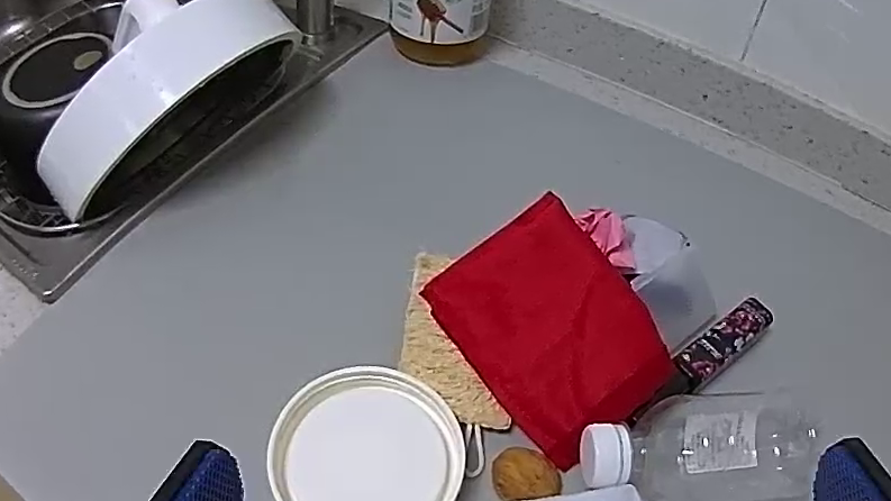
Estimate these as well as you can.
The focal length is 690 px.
<question>Numbering the items starting from the image's right edge, which gets number 1, the white lid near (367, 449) or the brown nut near (524, 474)?</question>
<answer>the brown nut</answer>
<question>If someone at the camera is told to take the leftmost of the two, which do they pick, the brown nut near (524, 474) or the white lid?</question>
<answer>the white lid</answer>
